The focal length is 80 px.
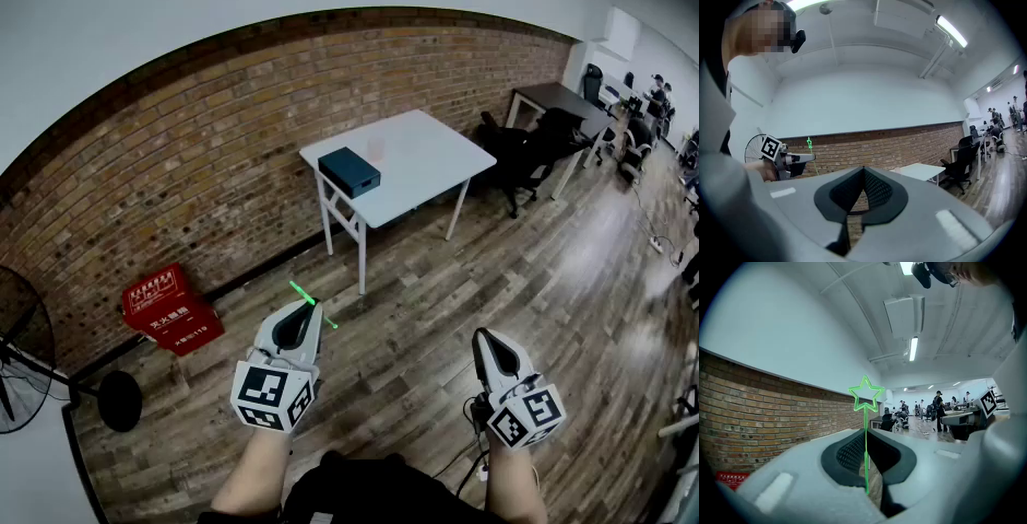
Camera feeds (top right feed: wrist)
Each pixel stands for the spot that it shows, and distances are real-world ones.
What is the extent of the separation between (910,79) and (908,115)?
1.074 metres

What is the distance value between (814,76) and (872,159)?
6.687 ft

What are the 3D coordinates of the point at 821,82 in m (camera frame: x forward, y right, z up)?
(1.304, -0.859, 0.947)

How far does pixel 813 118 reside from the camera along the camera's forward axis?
112.7cm

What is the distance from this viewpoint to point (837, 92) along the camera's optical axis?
4.161 feet

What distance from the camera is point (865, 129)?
1147 millimetres

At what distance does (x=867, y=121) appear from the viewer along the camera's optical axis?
1.181m

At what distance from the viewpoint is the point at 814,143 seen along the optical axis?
116.8 centimetres

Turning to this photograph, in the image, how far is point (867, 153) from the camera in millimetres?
1196

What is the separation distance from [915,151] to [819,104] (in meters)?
1.939

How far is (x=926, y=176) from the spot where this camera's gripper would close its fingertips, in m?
0.984

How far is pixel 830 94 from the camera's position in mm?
1245

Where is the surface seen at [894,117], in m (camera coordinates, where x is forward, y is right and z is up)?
(1.234, 0.512, 0.202)

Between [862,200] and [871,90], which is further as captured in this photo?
[871,90]

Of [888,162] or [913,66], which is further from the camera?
[913,66]

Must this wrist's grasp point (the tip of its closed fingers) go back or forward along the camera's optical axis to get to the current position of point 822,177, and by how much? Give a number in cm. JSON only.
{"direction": "back", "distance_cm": 3.7}

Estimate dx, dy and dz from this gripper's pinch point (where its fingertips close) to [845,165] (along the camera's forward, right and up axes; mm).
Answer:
(1016, -289, -510)

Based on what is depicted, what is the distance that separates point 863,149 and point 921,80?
2310mm

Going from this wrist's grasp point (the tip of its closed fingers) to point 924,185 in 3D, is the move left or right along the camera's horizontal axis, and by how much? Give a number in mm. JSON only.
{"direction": "right", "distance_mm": 62}

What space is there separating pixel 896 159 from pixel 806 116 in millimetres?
1682

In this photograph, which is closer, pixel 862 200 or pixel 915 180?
pixel 915 180

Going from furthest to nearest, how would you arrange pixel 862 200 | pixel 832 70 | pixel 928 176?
pixel 832 70 → pixel 862 200 → pixel 928 176

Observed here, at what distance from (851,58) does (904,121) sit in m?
1.814

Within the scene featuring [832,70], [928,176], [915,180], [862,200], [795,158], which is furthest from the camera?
[832,70]

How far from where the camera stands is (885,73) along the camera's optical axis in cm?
148.5

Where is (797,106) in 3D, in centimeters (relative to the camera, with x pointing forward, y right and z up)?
(115.4, -126.5, 44.1)

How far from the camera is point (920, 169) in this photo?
2.854 ft
